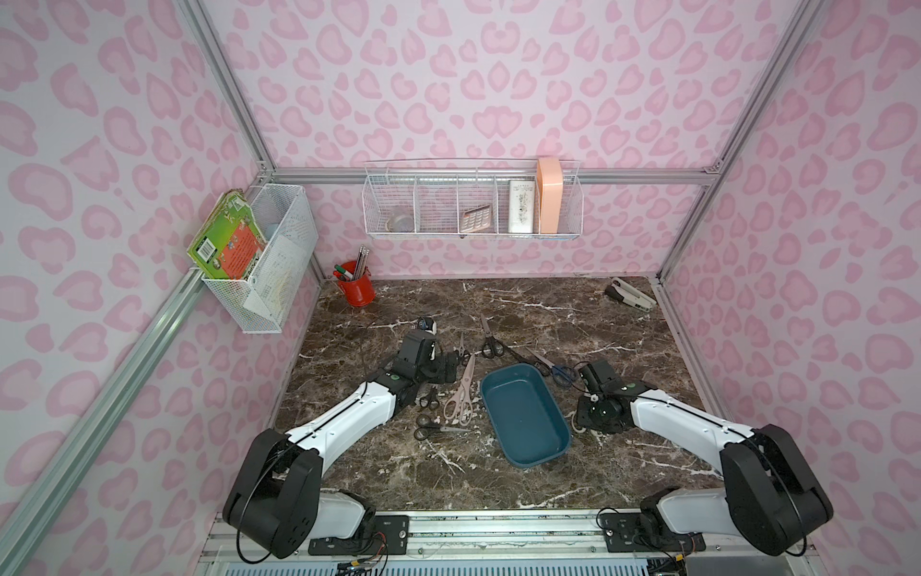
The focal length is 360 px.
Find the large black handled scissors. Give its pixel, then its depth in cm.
(492, 347), 104.7 cm
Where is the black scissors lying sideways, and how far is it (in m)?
(421, 432), 0.891 m
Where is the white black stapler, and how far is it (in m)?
(630, 294), 1.150 m
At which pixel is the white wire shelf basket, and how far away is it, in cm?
(497, 198), 90.4 cm
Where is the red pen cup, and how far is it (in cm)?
(360, 291), 113.4 cm
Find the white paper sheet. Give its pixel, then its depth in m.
(286, 264), 0.887 m
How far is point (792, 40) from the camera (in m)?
0.73
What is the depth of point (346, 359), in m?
1.04
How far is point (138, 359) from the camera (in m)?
0.57
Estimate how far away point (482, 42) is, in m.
0.77
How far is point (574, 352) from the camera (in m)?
1.04
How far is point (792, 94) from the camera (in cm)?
76.6
